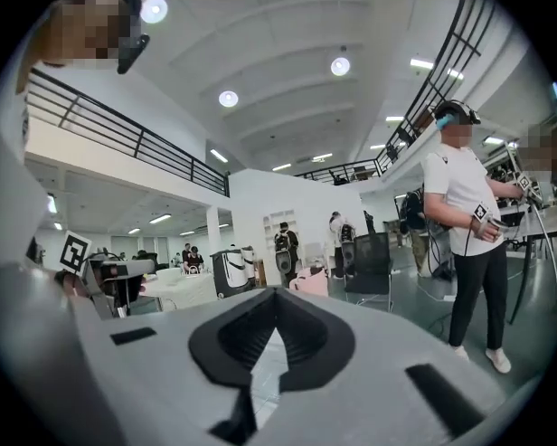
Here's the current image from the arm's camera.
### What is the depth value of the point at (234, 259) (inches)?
About 117.4 inches

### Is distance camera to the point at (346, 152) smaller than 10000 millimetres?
Yes

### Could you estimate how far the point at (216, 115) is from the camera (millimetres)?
About 3718 millimetres

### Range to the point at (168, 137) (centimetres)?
About 243.2 centimetres

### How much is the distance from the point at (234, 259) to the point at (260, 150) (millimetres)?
About 5016 millimetres

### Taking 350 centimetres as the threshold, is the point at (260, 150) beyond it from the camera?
Yes

